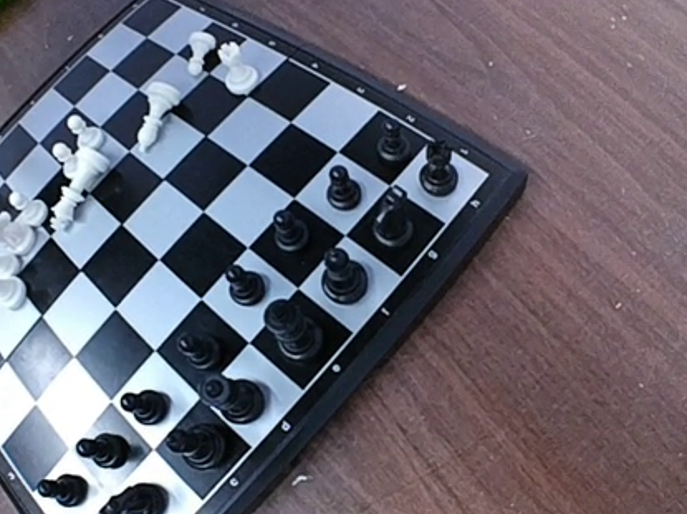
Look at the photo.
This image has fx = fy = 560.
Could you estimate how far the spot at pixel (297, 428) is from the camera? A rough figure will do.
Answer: 22cm
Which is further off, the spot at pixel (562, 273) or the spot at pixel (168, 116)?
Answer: the spot at pixel (168, 116)
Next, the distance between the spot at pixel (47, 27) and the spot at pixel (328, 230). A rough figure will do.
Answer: 31cm
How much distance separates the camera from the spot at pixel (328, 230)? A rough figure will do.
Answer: 25cm
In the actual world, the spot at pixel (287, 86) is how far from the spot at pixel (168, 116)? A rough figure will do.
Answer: 7cm
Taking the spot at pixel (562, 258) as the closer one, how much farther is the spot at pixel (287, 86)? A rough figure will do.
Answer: 4cm
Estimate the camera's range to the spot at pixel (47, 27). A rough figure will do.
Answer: 37cm
